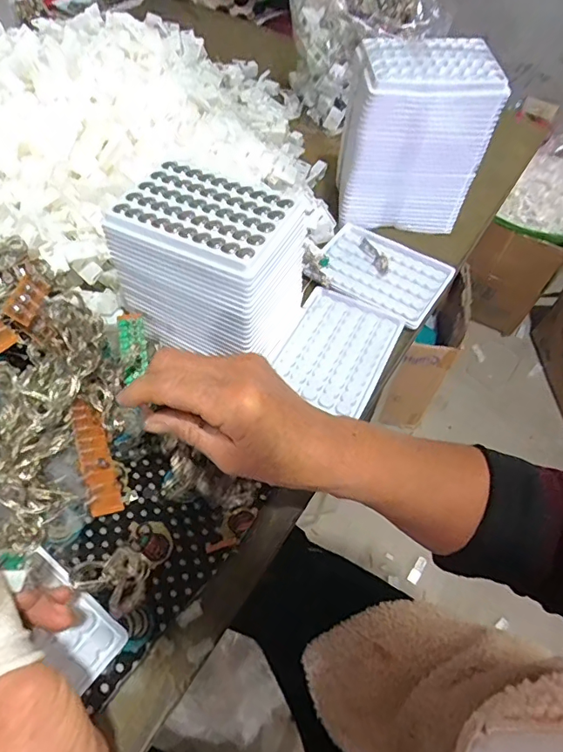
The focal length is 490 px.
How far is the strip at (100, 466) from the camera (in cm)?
36.8
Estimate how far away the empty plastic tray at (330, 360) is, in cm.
45.3
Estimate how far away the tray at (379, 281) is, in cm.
50.8
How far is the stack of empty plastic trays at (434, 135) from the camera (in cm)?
51.5
